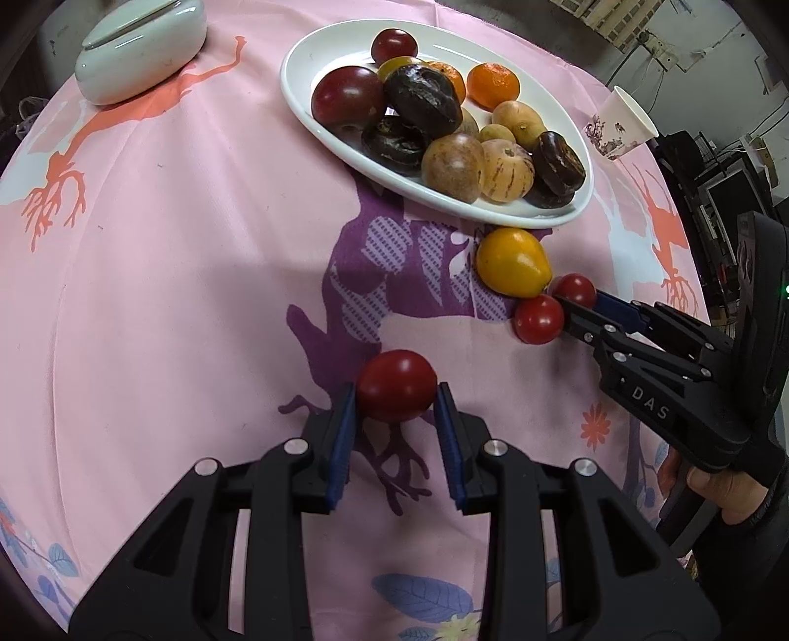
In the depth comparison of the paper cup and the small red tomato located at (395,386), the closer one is the small red tomato.
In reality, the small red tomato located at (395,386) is 0.031 m wide.
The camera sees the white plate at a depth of 0.167 m.
